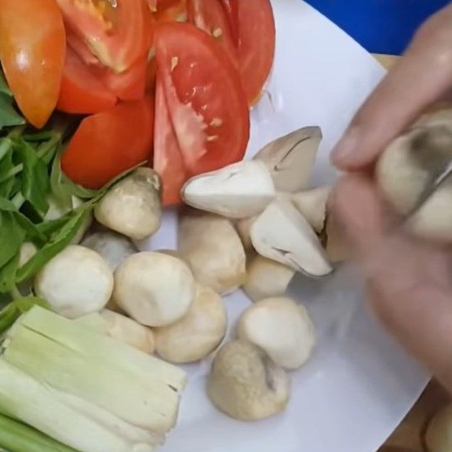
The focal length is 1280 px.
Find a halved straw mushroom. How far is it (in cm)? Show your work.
Position in the image: (231, 190)
Edge pixels: (182, 196), (273, 185)
Span in pixels = √((273 − 182)² + (196 − 185)²) = 92 px
Physical span ≈ 3.4 cm
Depth = focal length × physical span ÷ span in pixels = 1280 × 3.4 ÷ 92 = 47.3 cm
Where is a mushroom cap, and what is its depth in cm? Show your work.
Position in the image: (246, 382)
Edge pixels: (215, 359), (283, 408)
Span in pixels = √((283 − 215)² + (408 − 359)²) = 84 px
Physical span ≈ 3.0 cm
Depth = focal length × physical span ÷ span in pixels = 1280 × 3.0 ÷ 84 = 45.7 cm
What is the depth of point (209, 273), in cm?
47.8
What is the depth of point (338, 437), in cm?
45.9
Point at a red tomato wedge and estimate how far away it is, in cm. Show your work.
Position in the image: (201, 98)
Edge pixels: (178, 22), (224, 164)
Span in pixels = √((224 − 178)² + (164 − 22)²) = 149 px
Physical span ≈ 5.6 cm
Depth = focal length × physical span ÷ span in pixels = 1280 × 5.6 ÷ 149 = 48.1 cm
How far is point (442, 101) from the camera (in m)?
0.424
